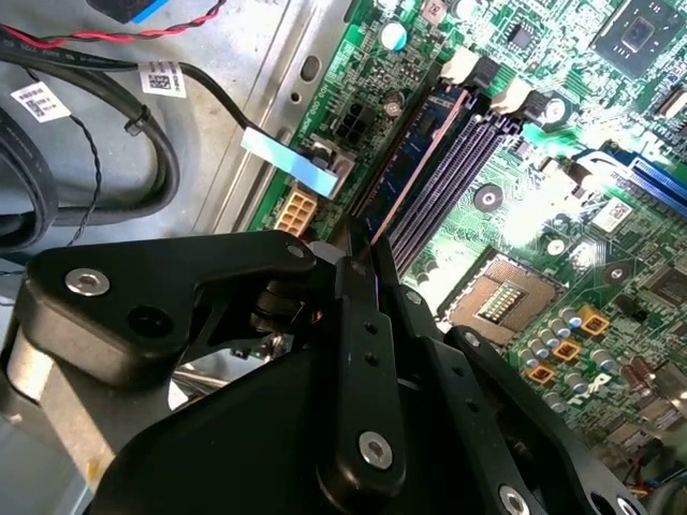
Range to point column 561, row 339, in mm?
Depth: 204 millimetres.
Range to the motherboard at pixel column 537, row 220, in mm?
Depth: 178 millimetres.
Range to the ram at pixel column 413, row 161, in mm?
Depth: 144 millimetres.
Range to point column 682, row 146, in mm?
Depth: 164 millimetres.
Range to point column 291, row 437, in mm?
Depth: 68 millimetres.
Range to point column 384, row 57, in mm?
Depth: 145 millimetres.
